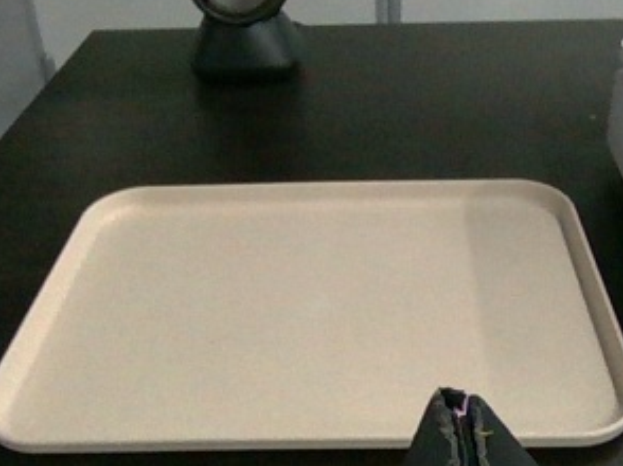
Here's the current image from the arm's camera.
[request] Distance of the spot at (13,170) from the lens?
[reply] 0.634 meters
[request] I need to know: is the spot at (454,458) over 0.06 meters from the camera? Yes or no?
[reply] yes
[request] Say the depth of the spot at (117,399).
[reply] 0.418 meters
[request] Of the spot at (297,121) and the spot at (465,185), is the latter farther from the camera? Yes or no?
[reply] no
